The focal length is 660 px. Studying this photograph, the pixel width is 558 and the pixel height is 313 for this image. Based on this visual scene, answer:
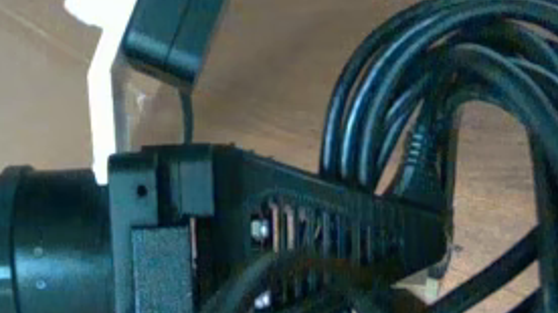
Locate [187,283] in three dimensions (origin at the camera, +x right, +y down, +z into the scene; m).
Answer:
(-0.024, 0.033, 0.169)

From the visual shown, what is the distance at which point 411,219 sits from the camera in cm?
21.7

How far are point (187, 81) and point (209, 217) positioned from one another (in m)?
0.042

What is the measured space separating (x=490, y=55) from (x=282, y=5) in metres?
0.647

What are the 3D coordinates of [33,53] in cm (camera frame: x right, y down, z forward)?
(-34.7, -14.7, 90.6)

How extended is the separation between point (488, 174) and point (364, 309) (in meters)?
0.277

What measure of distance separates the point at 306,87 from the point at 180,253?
52.9 centimetres

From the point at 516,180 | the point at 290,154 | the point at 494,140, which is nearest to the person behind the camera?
the point at 516,180

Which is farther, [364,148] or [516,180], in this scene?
[516,180]

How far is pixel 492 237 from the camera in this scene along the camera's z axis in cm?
43.6

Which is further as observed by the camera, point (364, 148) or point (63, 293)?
point (364, 148)

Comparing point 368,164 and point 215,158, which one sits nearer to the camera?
point 215,158

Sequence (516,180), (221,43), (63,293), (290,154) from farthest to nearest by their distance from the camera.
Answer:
(221,43) > (290,154) > (516,180) > (63,293)

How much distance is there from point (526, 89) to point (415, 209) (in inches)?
2.03

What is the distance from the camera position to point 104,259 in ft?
0.601

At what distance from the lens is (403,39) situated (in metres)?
0.209

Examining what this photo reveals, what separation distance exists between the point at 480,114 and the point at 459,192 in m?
0.061

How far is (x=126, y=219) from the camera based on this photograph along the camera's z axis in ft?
0.545

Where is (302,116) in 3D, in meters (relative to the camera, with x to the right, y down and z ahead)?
(0.020, -0.038, 0.665)

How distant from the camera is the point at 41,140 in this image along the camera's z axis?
930 millimetres

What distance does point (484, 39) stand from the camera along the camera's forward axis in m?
0.205

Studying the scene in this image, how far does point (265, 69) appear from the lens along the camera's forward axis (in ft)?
2.532

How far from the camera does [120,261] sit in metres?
0.165
